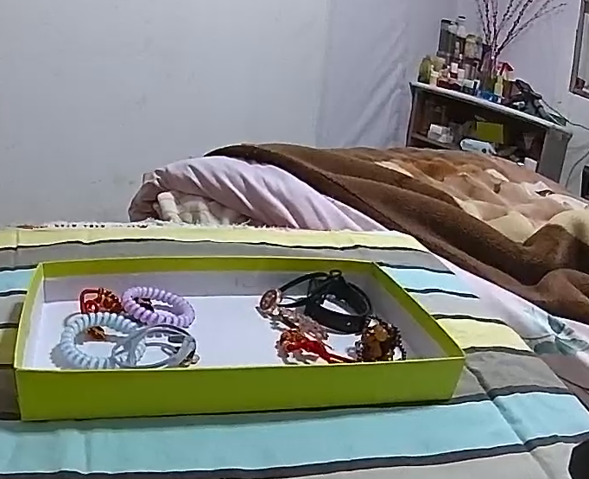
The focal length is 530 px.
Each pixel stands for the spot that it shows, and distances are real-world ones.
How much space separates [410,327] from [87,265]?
25.0cm

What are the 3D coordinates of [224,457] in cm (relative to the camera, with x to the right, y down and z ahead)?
(-3.4, 11.1, 25.4)

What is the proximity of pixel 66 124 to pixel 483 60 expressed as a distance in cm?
218.9

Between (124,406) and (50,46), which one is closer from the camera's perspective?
(124,406)

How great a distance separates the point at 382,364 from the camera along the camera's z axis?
1.009 ft

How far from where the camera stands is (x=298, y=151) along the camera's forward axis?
0.91 m

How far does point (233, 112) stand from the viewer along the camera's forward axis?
177.2 cm

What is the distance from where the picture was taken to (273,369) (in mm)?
284

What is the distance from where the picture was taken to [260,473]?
249mm

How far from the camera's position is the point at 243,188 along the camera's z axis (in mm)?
802

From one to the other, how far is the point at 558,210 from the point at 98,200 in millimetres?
1269

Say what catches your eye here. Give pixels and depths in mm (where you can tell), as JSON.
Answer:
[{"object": "purple coil hair tie", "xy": [157, 305]}, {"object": "black band", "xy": [336, 308]}, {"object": "lime-green shallow box", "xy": [237, 387], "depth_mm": 281}]

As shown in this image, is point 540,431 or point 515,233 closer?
point 540,431

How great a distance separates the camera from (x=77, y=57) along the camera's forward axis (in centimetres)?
130.2

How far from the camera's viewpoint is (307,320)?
391 mm

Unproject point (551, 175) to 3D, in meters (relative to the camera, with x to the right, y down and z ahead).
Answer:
(1.244, -0.377, 2.355)

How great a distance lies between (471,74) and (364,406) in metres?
2.66

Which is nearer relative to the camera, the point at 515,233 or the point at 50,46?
the point at 515,233
